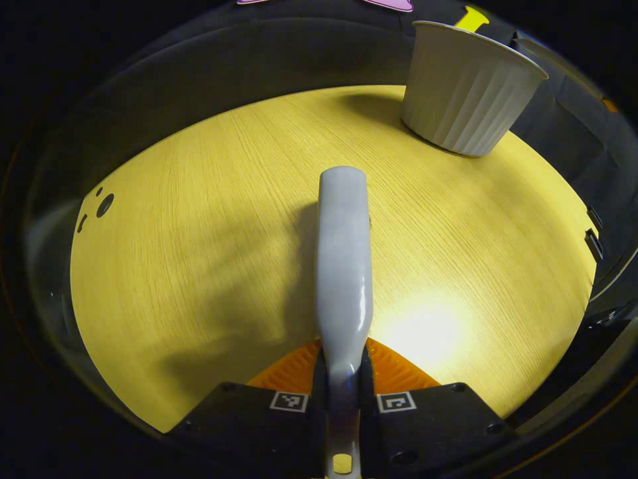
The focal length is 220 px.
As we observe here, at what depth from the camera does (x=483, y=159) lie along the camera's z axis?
0.243 meters

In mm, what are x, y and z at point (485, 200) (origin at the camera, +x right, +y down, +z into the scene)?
(209, -58, 206)

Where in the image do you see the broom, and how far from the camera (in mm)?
[343,265], 117 mm

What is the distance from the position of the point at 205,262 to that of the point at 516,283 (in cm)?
32.8

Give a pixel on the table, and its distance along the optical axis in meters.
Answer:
[186, 253], 0.182 meters

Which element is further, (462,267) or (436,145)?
(436,145)

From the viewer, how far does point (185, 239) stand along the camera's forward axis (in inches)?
7.42

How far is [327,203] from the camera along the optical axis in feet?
0.443

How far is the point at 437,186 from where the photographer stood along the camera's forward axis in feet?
0.700

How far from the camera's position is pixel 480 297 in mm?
155

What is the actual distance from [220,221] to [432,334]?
22.8 cm

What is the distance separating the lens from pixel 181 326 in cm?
15.2

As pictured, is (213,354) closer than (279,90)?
Yes

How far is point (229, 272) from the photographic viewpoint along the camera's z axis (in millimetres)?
174

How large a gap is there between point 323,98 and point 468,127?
25.6 centimetres

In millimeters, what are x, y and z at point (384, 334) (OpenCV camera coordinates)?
(51, 87, 149)

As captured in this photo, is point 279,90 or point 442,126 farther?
point 279,90

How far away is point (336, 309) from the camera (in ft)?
0.354

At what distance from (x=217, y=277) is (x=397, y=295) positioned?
6.19 inches
